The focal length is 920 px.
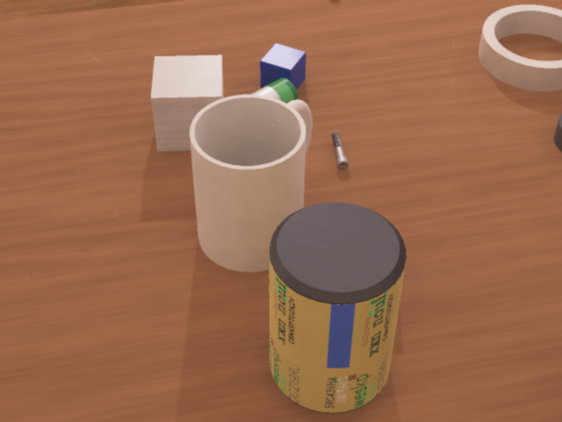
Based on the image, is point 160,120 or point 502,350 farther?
point 160,120

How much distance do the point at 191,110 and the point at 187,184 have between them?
2.17 inches

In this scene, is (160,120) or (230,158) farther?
(160,120)

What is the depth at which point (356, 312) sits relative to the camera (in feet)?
1.565

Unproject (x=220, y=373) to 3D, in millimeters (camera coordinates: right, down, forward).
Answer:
(-37, 100, 567)

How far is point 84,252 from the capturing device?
63.7 cm

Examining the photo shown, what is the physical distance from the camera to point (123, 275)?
0.623 meters

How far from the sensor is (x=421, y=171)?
69.8 cm

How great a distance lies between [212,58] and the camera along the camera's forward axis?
0.711 m

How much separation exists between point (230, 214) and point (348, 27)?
1.025 feet

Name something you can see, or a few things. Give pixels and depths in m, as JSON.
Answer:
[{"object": "bolt", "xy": [339, 152], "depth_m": 0.702}, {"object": "cube", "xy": [283, 66], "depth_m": 0.744}]

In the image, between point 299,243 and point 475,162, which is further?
point 475,162

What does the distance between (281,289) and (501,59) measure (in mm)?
374

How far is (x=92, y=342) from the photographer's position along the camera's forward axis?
583 millimetres

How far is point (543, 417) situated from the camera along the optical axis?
0.546 metres

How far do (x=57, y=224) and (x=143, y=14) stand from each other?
0.894 ft

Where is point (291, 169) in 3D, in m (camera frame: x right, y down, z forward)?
(0.006, -0.026, 0.575)

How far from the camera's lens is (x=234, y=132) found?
0.628 meters
